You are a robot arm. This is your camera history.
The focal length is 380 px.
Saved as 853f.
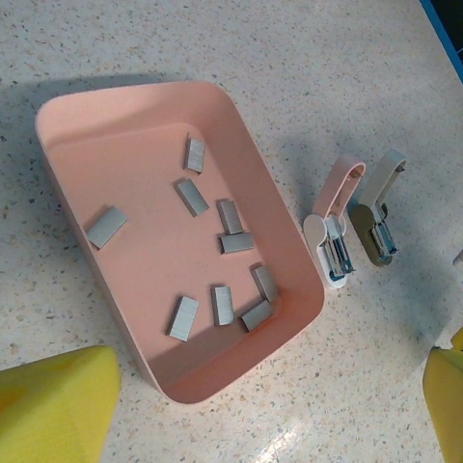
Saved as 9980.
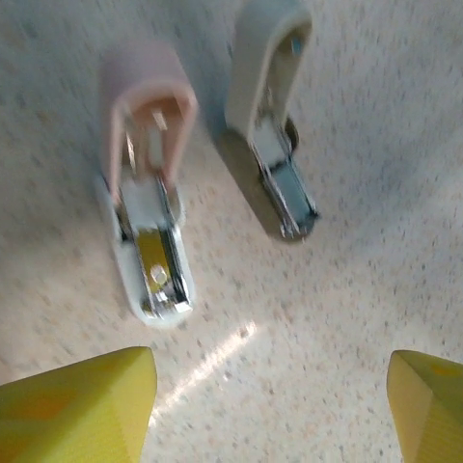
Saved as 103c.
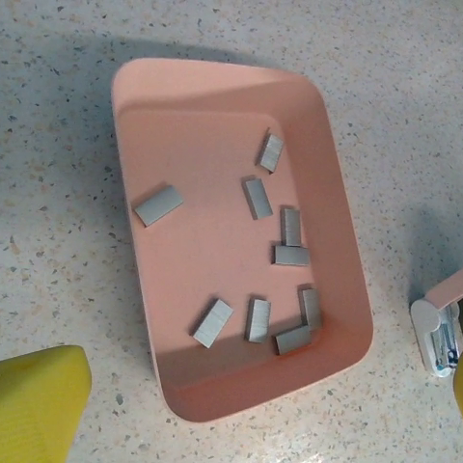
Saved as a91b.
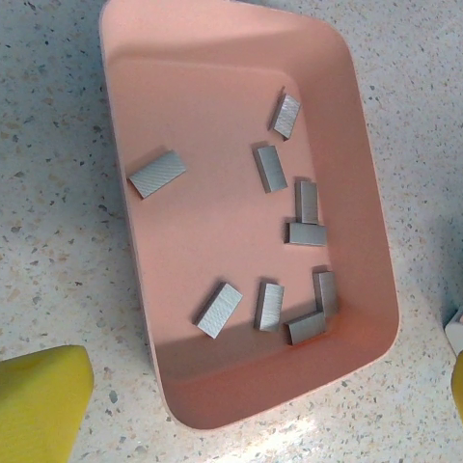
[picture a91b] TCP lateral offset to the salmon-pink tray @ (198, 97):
Left: 4 centimetres.
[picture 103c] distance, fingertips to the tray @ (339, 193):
16 centimetres.
